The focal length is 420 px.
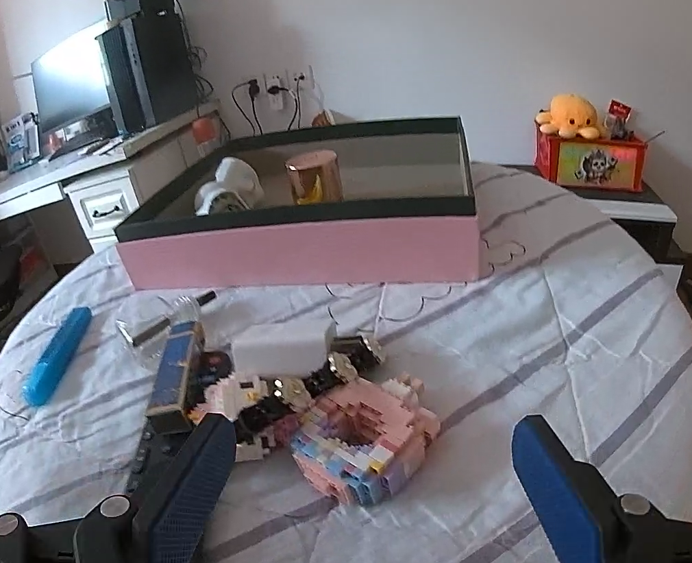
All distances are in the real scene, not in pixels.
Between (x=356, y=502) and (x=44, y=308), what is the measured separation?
0.351 metres

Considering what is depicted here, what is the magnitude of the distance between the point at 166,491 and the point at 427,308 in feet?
0.648

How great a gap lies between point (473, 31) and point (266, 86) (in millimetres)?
702

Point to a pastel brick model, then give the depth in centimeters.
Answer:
(366, 451), 14.9 centimeters

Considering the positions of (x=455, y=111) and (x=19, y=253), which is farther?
(x=19, y=253)

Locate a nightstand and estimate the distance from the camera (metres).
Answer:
(627, 204), 0.979 metres

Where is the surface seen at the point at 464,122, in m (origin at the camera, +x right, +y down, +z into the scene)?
(0.375, -0.521, 1.268)

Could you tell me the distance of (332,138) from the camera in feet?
1.513

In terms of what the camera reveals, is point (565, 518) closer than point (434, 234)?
Yes

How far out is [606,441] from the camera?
5.80 inches

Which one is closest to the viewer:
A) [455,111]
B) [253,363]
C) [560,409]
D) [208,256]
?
[560,409]

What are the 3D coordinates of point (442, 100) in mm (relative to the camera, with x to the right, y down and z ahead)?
(299, -583, 1244)

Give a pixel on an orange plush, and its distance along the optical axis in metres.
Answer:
(575, 115), 0.990 metres

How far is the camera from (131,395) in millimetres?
222

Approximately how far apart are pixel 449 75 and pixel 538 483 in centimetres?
134.1

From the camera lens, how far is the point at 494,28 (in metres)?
1.074

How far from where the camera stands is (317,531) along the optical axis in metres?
0.142

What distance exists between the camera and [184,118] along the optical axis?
4.018 feet

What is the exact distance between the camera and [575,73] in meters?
1.079

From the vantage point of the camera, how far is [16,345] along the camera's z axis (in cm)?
28.7
